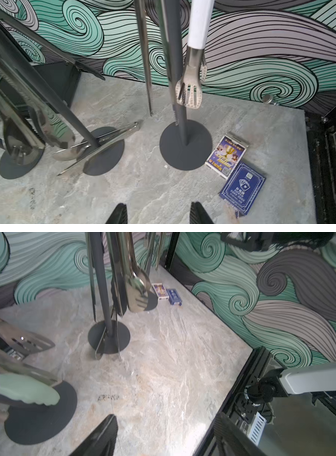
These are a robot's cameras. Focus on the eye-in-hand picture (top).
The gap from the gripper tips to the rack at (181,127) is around 304 mm.
